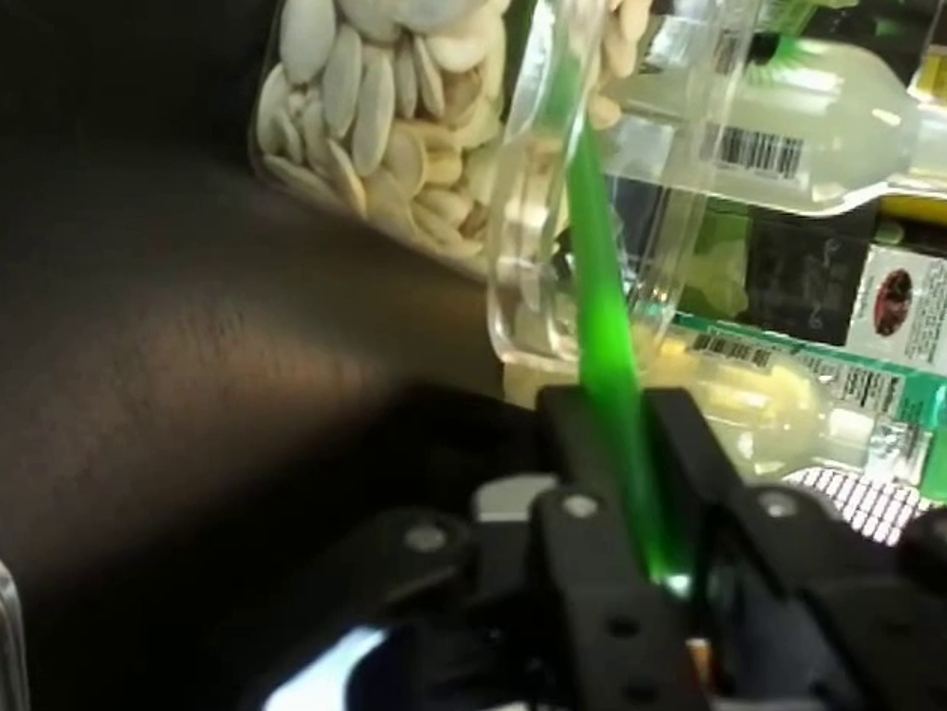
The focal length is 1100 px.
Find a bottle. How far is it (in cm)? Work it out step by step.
Position in the image: (829, 142)
Edges: (854, 207), (877, 57)
Size in the image = √((877 − 854)² + (207 − 57)²) = 152 px
True size ≈ 4.1 cm
Distance from the camera = focal length × true size ÷ size in the image = 1100 × 4.1 ÷ 152 = 29.7 cm
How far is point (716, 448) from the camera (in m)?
0.14
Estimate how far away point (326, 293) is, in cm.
26.5
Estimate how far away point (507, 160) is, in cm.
18.8
